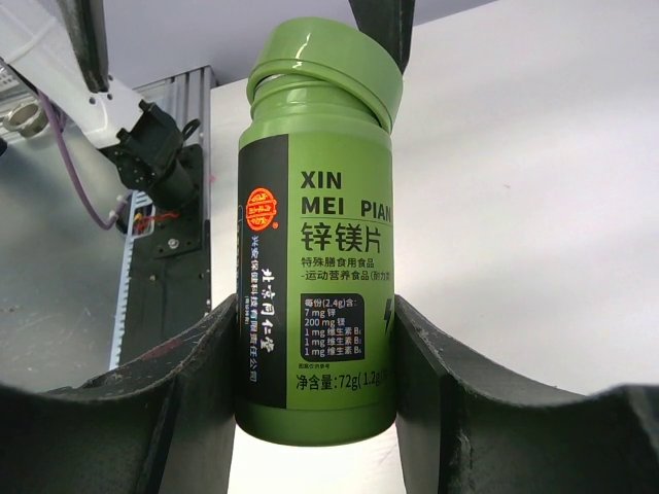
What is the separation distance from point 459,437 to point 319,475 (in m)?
0.357

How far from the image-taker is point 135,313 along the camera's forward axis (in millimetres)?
506

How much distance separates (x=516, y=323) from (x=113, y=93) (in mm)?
490

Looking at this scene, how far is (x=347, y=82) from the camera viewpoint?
0.111 meters

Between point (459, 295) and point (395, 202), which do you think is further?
point (395, 202)

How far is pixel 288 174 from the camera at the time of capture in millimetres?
108

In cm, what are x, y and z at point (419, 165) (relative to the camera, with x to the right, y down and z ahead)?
(11.9, -11.2, 53.2)

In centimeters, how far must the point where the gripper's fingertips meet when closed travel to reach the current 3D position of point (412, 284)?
31.8

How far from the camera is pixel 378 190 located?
4.52 inches

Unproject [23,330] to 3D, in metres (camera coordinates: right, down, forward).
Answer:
(-0.407, 0.107, 0.530)

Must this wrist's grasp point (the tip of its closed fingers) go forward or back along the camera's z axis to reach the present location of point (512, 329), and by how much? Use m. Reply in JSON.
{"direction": "forward", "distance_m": 0.254}

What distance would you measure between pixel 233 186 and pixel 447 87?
1.139 ft

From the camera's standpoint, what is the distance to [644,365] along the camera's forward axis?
36.3cm

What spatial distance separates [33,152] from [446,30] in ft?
2.499

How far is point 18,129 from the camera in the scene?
0.746 meters

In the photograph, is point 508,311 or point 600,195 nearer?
point 508,311

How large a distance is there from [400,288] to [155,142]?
0.334m

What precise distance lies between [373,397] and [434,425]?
26mm

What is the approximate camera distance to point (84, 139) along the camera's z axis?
723mm

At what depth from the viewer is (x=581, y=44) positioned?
1.898ft

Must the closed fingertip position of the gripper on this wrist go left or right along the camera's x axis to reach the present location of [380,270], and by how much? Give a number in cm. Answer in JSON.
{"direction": "right", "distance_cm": 1.8}

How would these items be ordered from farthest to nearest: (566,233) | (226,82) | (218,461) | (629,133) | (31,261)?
1. (226,82)
2. (31,261)
3. (629,133)
4. (566,233)
5. (218,461)

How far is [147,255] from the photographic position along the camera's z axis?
1.802 feet

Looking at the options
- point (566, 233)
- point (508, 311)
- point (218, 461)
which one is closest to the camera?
point (218, 461)

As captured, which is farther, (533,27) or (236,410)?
(533,27)

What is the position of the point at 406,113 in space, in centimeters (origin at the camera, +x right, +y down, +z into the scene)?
(11.2, -19.9, 58.5)

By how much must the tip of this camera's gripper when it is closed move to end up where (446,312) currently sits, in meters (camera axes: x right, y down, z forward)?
(0.128, 0.046, 0.278)
